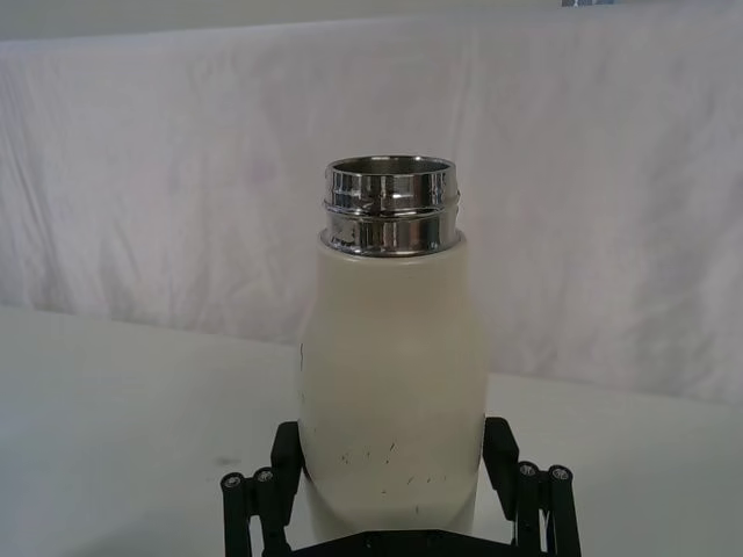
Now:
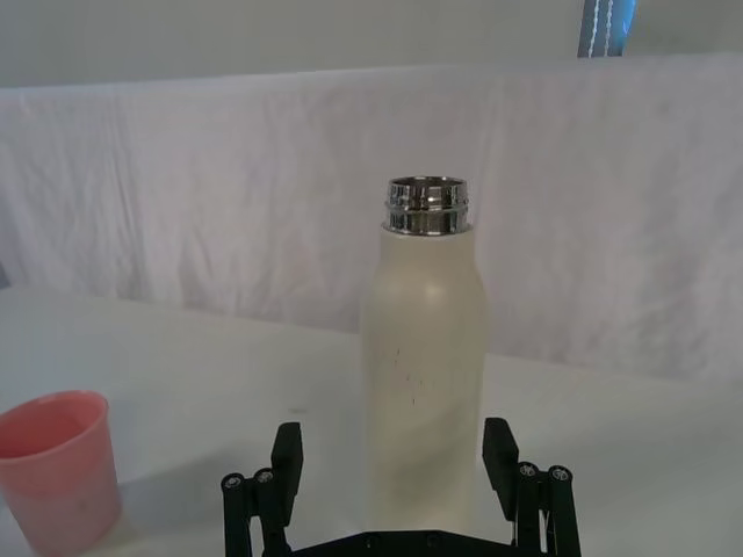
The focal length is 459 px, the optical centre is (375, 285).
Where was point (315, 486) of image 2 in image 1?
out of view
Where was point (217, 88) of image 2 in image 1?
[130, 49]
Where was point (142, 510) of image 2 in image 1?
out of view
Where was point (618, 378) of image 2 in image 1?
[616, 399]
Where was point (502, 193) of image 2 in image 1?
[477, 177]
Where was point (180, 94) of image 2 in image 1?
[85, 56]
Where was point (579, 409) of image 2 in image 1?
[575, 443]
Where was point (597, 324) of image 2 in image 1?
[588, 330]
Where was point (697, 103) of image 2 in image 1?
[713, 66]
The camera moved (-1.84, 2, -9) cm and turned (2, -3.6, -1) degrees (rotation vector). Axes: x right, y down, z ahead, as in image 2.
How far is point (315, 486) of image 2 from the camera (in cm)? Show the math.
Same point in image 1: out of view, so can't triangulate
Depth: about 33.4 cm
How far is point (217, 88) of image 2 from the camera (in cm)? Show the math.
Same point in image 1: (130, 49)
Lens distortion: small
Without the rotation = (130, 49) rotated by (-2, 3.6, 1) degrees = (173, 72)
Parallax in x = 173 - 217 = -44 px
Pixels from centre = 173 - 375 = -202 px
Depth = (focal length * move right - pixels from centre * move ahead) / parallax = (459 * (-1.84) - (-202) * (-9)) / (-44) = (-844.56 - 1818) / (-44) = -2662.56 / (-44) = 60.5 cm
